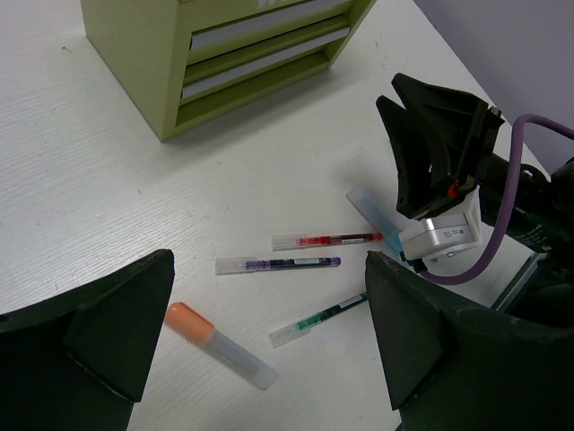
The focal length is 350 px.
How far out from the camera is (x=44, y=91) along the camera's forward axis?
1.129 ft

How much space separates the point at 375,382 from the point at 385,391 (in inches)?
0.61

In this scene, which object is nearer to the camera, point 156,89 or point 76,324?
point 76,324

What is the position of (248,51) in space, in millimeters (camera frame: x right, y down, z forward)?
(-31, -167, 350)

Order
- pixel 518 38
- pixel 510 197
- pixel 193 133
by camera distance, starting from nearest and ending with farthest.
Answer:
pixel 510 197, pixel 193 133, pixel 518 38

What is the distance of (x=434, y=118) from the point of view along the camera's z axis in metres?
0.310

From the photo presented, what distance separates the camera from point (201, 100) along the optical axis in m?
0.382

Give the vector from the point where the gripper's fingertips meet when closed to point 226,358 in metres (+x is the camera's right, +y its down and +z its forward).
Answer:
(-0.044, 0.111, 0.172)

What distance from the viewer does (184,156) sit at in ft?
1.237

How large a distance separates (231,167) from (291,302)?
0.161 meters

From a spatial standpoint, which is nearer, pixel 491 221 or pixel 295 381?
pixel 491 221

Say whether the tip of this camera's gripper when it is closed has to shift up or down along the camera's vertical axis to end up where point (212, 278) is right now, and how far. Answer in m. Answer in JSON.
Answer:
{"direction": "down", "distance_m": 0.042}

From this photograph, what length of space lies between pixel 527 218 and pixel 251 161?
276mm

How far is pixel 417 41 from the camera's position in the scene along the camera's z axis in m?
0.609

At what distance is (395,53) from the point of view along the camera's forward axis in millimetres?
575

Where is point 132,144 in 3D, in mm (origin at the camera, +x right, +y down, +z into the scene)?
(-152, -77, 360)

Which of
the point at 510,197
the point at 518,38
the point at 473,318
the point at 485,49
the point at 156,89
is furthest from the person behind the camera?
the point at 485,49

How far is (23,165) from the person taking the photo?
0.316 meters

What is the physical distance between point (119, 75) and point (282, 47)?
172 mm

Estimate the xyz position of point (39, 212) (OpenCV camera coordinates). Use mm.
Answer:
(-213, -6, 309)

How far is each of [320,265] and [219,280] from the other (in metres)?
0.113

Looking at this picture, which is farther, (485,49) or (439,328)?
(485,49)

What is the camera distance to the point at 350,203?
0.439 meters

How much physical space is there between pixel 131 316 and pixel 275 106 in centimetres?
38.1

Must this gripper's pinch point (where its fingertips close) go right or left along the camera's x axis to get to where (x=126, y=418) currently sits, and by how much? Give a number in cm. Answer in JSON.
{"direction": "left", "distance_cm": 4.2}

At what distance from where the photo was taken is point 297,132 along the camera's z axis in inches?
17.53

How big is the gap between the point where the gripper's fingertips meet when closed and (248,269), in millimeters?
216
